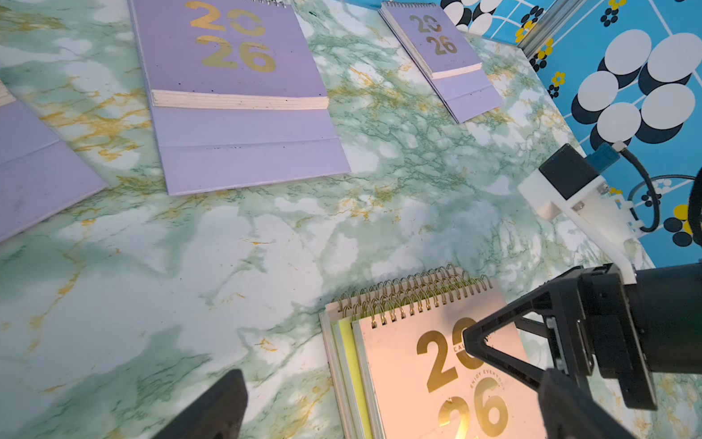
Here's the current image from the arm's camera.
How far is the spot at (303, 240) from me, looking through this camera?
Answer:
0.264 meters.
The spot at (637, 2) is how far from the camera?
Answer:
0.520 meters.
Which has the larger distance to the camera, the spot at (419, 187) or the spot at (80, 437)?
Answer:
The spot at (419, 187).
